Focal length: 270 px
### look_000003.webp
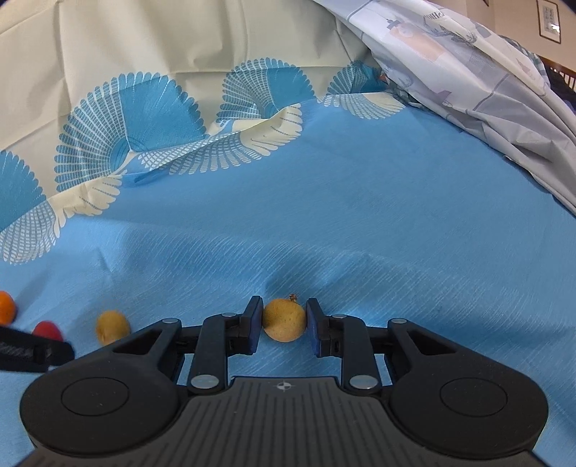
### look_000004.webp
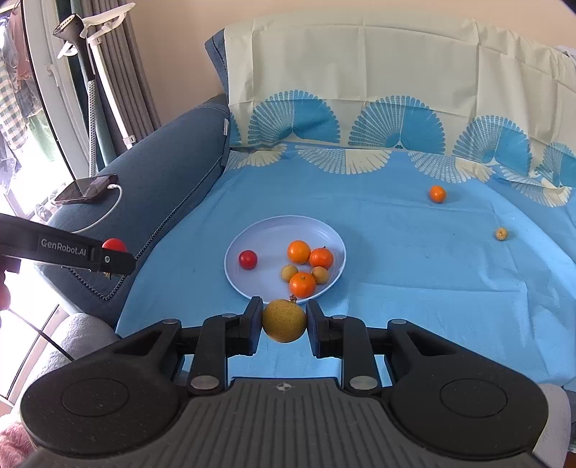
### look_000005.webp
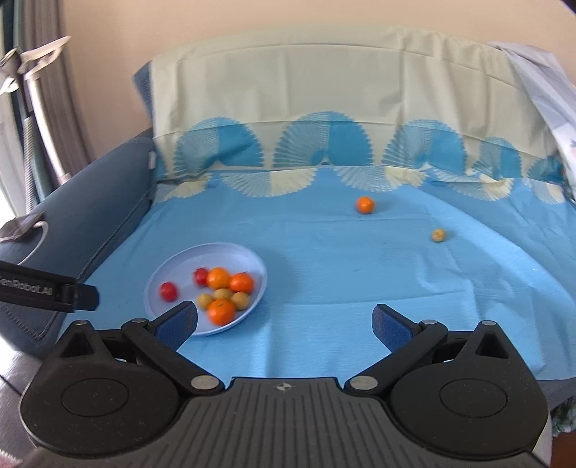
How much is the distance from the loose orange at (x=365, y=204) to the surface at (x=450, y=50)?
roughly 55.6 centimetres

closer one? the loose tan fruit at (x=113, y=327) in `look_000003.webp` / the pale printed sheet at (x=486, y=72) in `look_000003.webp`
the loose tan fruit

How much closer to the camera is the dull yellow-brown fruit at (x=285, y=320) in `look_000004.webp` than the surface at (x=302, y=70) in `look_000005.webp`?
46.5 centimetres

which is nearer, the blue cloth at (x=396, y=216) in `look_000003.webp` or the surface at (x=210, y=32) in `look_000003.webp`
the blue cloth at (x=396, y=216) in `look_000003.webp`

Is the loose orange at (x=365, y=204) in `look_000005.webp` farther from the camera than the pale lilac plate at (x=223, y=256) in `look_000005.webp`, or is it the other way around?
the loose orange

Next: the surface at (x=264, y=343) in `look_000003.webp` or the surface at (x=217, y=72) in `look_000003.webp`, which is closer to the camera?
the surface at (x=264, y=343) in `look_000003.webp`

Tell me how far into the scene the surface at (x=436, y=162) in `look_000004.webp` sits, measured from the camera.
roughly 59.0 centimetres

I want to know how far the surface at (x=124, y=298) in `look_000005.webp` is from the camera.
roughly 39.9 centimetres

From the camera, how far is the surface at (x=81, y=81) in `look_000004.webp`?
roughly 62.4 centimetres

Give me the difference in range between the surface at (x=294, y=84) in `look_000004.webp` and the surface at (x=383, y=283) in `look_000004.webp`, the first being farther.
roughly 24.2 centimetres

